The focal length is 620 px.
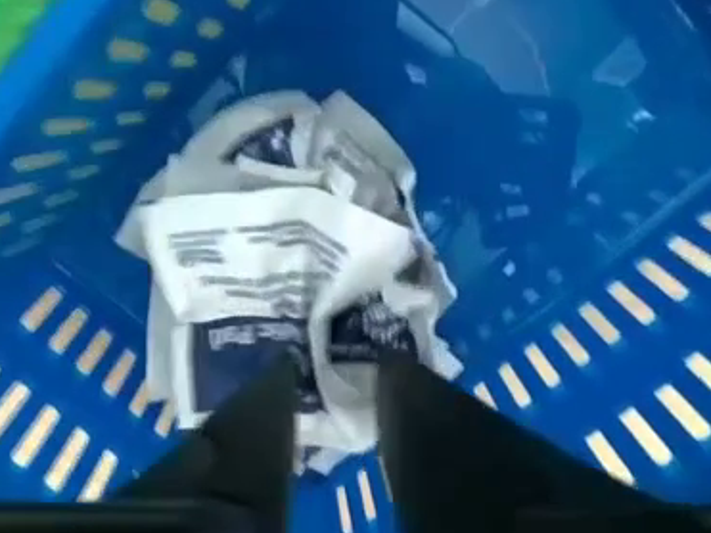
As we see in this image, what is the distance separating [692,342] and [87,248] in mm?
117

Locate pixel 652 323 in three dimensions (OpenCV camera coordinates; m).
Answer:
(0.054, 0.010, 0.122)

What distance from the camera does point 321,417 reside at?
115 mm

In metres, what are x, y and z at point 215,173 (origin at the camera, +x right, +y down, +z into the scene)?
(-0.026, -0.017, 0.112)

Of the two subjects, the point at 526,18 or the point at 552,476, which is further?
the point at 526,18

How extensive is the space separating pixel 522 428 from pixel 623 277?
6.6 cm

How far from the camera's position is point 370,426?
117 millimetres

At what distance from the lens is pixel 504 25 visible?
11.9 centimetres

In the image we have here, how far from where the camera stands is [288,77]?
0.119 metres

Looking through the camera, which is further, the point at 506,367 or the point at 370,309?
the point at 506,367

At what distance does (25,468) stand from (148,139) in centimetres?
6.5

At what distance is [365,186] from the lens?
0.117 metres

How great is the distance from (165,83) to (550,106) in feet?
0.239

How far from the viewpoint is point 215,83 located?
0.388 ft

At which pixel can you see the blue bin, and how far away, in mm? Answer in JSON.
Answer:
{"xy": [616, 303], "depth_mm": 130}

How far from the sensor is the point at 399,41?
0.118m

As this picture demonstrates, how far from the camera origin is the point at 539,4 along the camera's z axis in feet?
0.387
